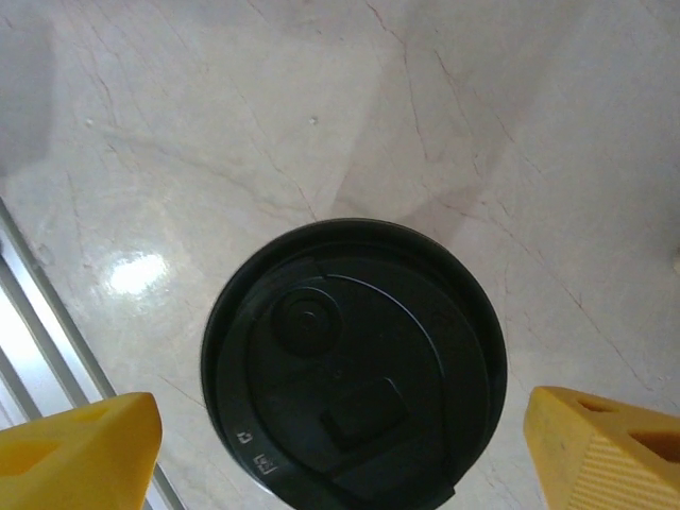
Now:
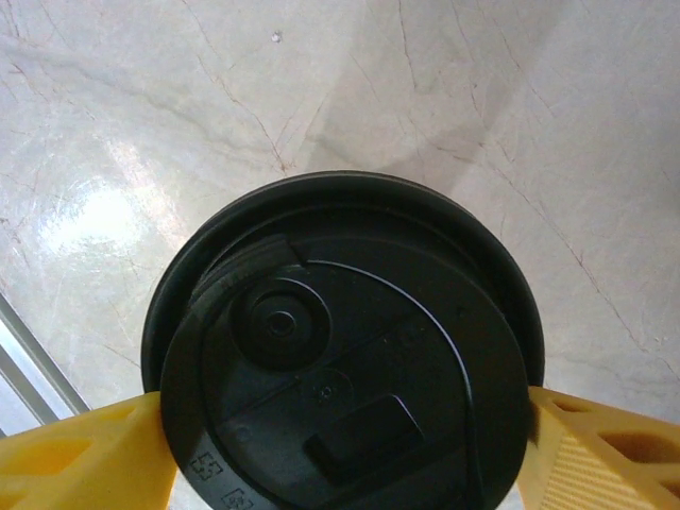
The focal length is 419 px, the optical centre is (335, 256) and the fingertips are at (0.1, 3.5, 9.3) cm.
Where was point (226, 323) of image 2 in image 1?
[269, 319]
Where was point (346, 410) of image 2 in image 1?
[353, 388]
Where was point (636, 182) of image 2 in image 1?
[624, 234]
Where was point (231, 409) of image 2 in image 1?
[267, 385]
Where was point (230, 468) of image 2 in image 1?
[263, 433]
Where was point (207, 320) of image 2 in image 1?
[255, 315]
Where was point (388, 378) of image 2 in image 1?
[383, 365]
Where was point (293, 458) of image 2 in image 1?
[311, 427]
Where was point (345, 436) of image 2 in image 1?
[354, 412]
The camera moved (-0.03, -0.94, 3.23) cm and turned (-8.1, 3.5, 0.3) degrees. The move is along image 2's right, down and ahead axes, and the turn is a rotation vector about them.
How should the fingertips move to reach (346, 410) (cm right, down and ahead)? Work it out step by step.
In image 1: (353, 388)
Lens distortion: small
With the camera's turn undone = (353, 388) rotated by (8.1, -3.5, -0.3) degrees = (328, 325)
Disparity in y = 325 - 410 = -85 px
Pixels from centre = 325 - 256 = 69 px
Depth = (focal length · move down - pixels from centre · move ahead) / disparity = (419 · (-0.94) - 69 · 3.23) / (-85) = (-393.86 - 222.87) / (-85) = -616.73 / (-85) = 7.3 cm
Right of the camera = (x - centre x) · depth / focal length = (346 - 335) · 7.3 / 419 = 0.2 cm
Down from the camera = (y - centre y) · depth / focal length = (410 - 256) · 7.3 / 419 = 2.7 cm
From the fingertips = (right, down, depth) - fingertips = (0.2, 2.7, 7.3) - (0.1, 3.5, 9.3) = (0.1, -0.8, -2.0) cm
Between the fingers? maybe
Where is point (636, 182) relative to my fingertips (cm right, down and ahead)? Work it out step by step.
In image 1: (624, 234)
Lens distortion: small
With the camera's turn undone = (624, 234) rotated by (8.1, -3.5, -0.3) degrees = (592, 174)
Disparity in x = 592 - 636 = -44 px
Pixels from centre = 592 - 335 = 257 px
Depth = (focal length · move right - pixels from centre · move ahead) / disparity = (419 · (-0.03) - 257 · 3.23) / (-44) = (-12.57 - 830.11) / (-44) = -842.68 / (-44) = 19.2 cm
Right of the camera ≈ 14.0 cm
Down from the camera ≈ -3.4 cm
From the fingertips = (right, down, depth) - fingertips = (14.0, -3.4, 19.2) - (0.1, 3.5, 9.3) = (13.9, -6.9, 9.9) cm
Between the fingers? no
